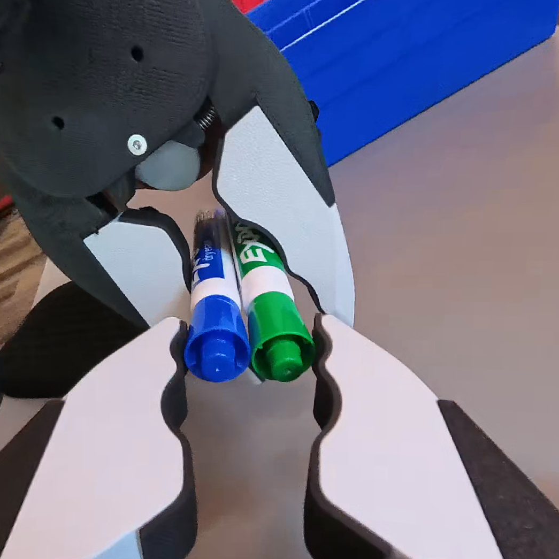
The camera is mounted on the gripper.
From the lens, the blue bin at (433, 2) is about 35.8 cm away.
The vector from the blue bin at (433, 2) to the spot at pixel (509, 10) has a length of 7.3 cm.
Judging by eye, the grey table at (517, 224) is 26.3 cm from the camera.
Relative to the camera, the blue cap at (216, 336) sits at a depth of 11.5 cm.
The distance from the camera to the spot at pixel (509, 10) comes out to 38.6 cm.
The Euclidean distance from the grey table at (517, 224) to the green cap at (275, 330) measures 20.4 cm.
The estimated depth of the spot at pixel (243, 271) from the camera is 14.9 cm.
